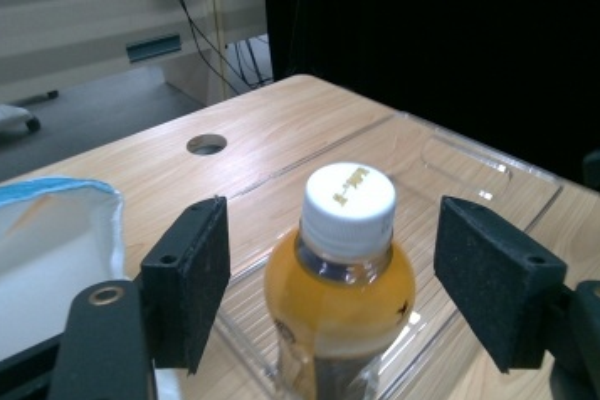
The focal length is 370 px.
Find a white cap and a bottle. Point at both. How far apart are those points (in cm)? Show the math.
White cap: pixel (350, 194), depth ≈ 11.5 cm
Bottle: pixel (340, 276), depth ≈ 12.0 cm
Gap across the image ≈ 2.7 cm
Depth gap = 12.0 - 11.5 = 0.5 cm
Straight-line distance = √(gap across the image² + depth gap²) = √(2.7² + 0.5²) = 2.7 cm
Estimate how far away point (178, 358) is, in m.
0.073
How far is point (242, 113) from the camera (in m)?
0.523
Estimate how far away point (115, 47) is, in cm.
128.2
